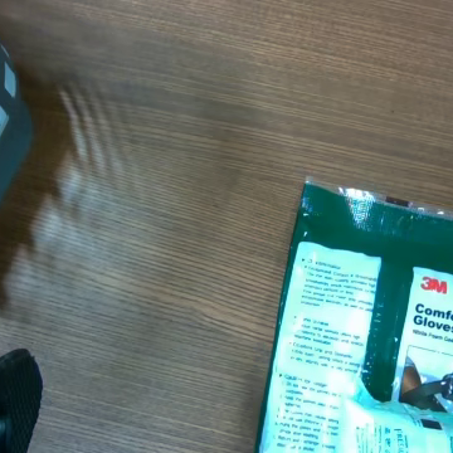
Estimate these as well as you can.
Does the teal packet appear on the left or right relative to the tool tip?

Right

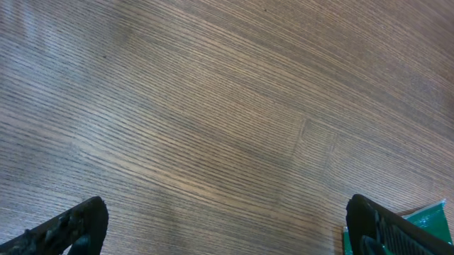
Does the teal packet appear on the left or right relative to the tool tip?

Right

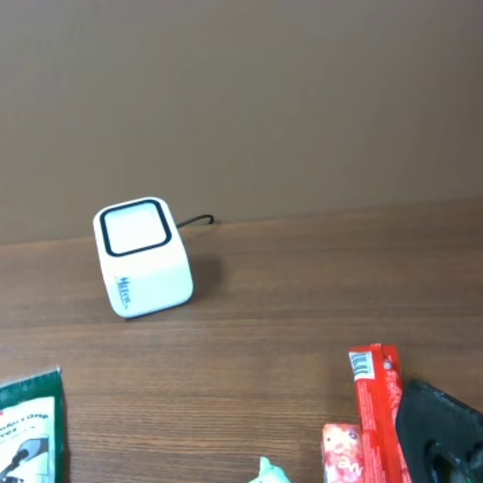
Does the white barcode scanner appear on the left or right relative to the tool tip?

Left

